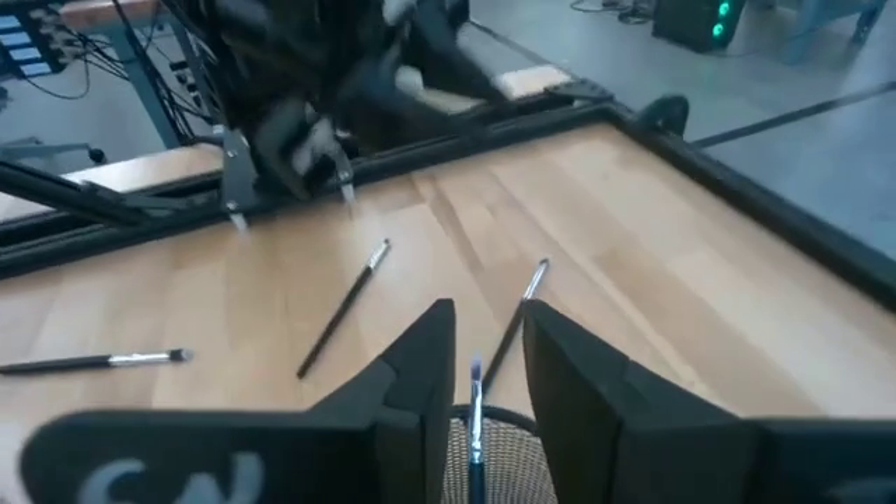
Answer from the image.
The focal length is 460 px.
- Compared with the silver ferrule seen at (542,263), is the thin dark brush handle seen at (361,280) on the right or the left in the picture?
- left
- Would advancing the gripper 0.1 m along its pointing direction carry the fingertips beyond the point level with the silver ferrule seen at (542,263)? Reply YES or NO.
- NO
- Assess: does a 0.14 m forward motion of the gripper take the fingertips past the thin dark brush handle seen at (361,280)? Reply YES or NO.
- NO
